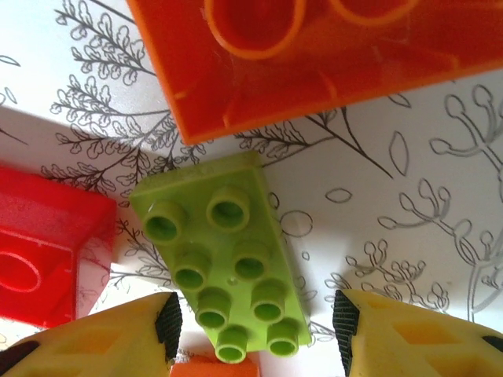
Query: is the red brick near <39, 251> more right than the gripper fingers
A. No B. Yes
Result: A. No
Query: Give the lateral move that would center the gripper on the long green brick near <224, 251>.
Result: left 0.9 cm
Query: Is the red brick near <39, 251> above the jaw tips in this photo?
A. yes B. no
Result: A. yes
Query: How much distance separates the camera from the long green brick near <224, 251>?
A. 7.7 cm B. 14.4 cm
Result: A. 7.7 cm
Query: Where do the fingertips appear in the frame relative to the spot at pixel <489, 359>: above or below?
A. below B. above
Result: B. above
